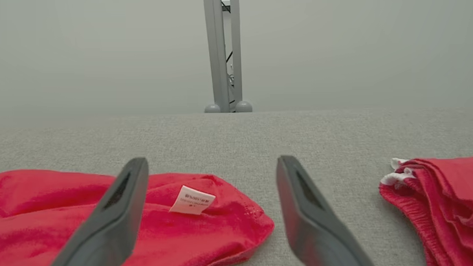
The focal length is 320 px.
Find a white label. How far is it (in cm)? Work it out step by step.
Pixel: (191, 199)
Opposite edges: (176, 198), (206, 208)
Span in pixels = sqrt((206 - 176)^2 + (208 - 198)^2) = 32 px
True span: about 2.5 cm
Depth = focal length * true span / span in pixels = 320 * 2.5 / 32 = 25.0 cm
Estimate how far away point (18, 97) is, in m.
0.81
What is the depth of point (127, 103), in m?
0.78
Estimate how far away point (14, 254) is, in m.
0.20
